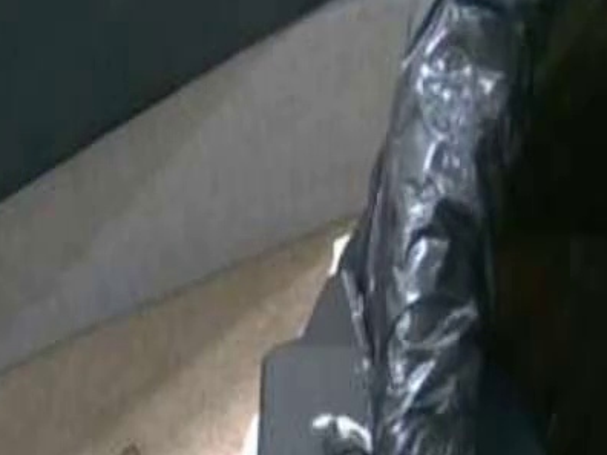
How far away from the viewer does the spot at pixel (356, 114) sit? Reply in plain English. The estimated depth of the spot at pixel (356, 114) from the camera is 65.8cm.
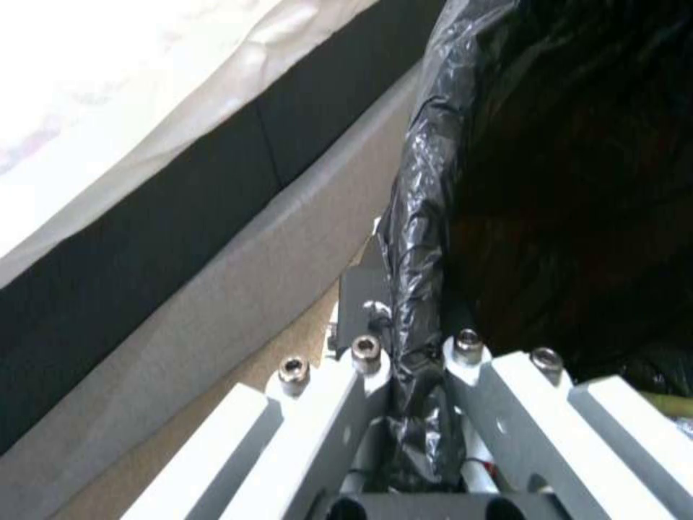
How far away from the viewer does the spot at pixel (395, 143) sit? Reply in plain English. The estimated depth of the spot at pixel (395, 143) from the camera is 71.5cm.
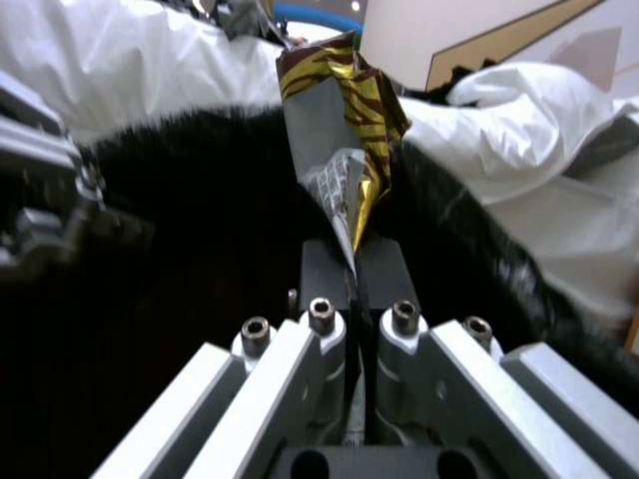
How far away from the viewer does the spot at pixel (198, 56) sit? Reply in plain English. The estimated depth of the spot at pixel (198, 56) from the camera is 49.6cm.
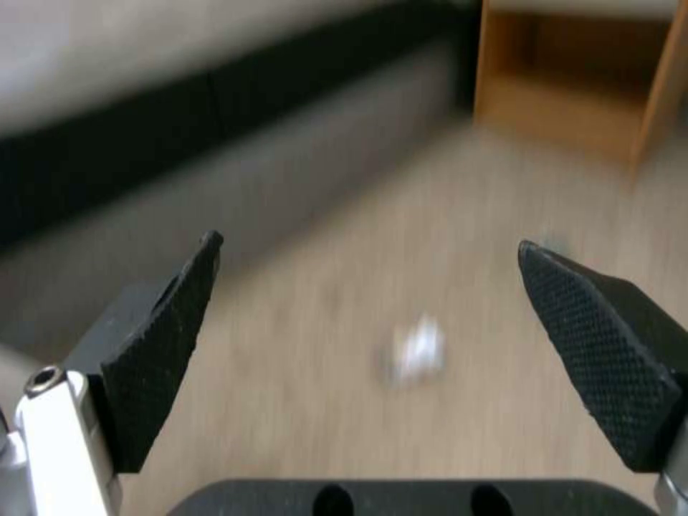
How far away from the viewer does the spot at pixel (366, 165) sit? Reply in plain English. The estimated depth of the spot at pixel (366, 165) from the camera is 81.3cm.
